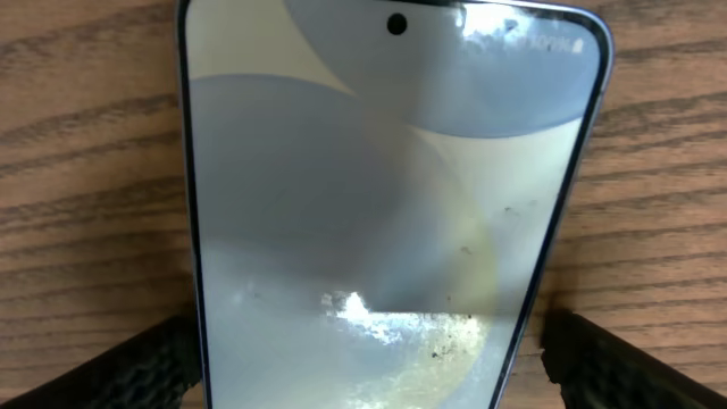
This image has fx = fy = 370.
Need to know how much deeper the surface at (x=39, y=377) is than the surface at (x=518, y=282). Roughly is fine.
22 millimetres

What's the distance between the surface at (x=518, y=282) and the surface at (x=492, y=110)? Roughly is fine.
39 millimetres

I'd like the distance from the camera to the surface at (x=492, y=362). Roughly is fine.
90 millimetres

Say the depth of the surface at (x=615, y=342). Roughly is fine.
72 millimetres

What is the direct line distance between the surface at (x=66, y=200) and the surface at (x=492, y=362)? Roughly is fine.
107 millimetres

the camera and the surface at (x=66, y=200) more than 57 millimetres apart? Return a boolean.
true

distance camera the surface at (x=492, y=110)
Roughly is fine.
66 millimetres

